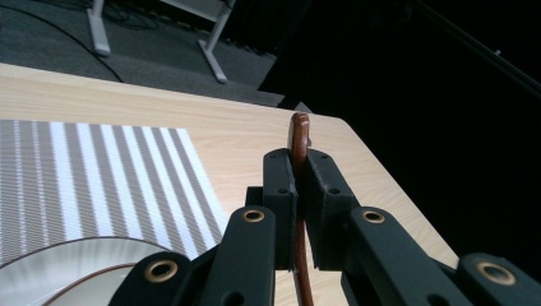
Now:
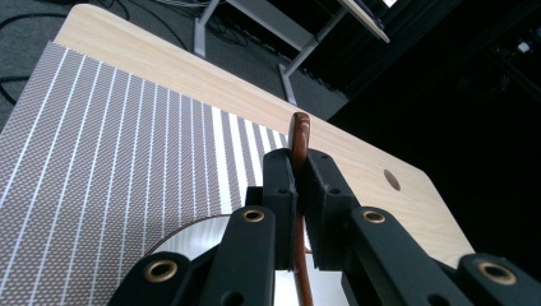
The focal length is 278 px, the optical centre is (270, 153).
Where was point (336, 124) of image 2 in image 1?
[268, 89]
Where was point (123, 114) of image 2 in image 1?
out of view
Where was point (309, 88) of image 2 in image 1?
[237, 58]
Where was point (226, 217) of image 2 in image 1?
[44, 251]
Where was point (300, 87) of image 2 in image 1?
[227, 59]
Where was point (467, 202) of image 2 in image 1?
[398, 132]
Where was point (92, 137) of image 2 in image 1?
out of view
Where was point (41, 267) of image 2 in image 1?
out of view
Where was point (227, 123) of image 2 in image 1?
[75, 135]
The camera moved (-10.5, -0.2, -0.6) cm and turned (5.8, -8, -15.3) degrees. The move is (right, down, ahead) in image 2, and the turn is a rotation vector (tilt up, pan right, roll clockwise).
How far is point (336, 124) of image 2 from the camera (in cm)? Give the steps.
Same point in image 1: (268, 89)
Lens distortion: small
Corrected for the turn = (268, 89) rotated by (-5.8, 8, 15.3) degrees = (320, 124)
Parallax in x = 320 - 336 = -16 px
Pixels from centre = 320 - 270 = 50 px
Depth = (focal length * move right - pixels from centre * move ahead) / parallax = (278 * (-10.5) - 50 * (-0.6)) / (-16) = (-2919 - (-30)) / (-16) = -2889 / (-16) = 180.6 cm
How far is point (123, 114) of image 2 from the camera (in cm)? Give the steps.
Same point in image 1: out of view, so can't triangulate
Depth: about 23.7 cm
